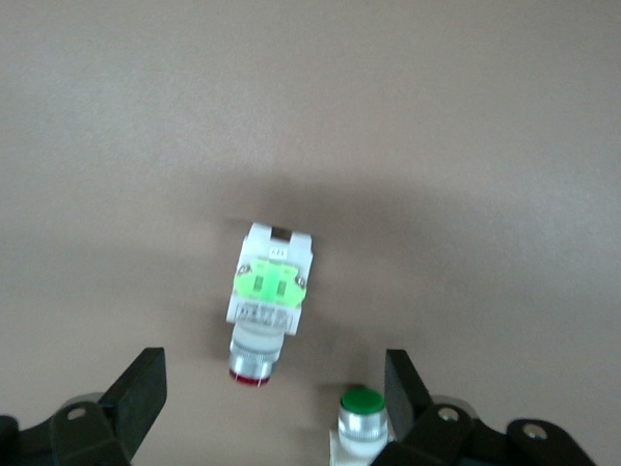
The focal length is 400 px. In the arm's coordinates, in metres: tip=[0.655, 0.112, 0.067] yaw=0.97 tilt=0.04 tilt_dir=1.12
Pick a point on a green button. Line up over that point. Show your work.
Green button: pixel (365, 402)
Where the gripper would land: (277, 336)
Gap right in the image ≈ 0.048 m
Gap up in the image ≈ -0.046 m
Image right, in the arm's axes = (cos(yaw), sin(yaw)) = (cos(0.97), sin(0.97)) = (0.565, 0.825)
Image up, in the arm's axes = (-sin(yaw), cos(yaw)) = (-0.825, 0.565)
Move = gap right × image right + gap up × image up = 0.048 × (0.565, 0.825) + (-0.046) × (-0.825, 0.565) = (0.065, 0.014) m
Goal = tip + move = (0.655, 0.112) + (0.065, 0.014) = (0.720, 0.126) m
Distance to move = √(0.065² + 0.014²) = 0.066 m
Lined up to begin with (within 0.02 m)? 0.066 ≥ 0.02, so no
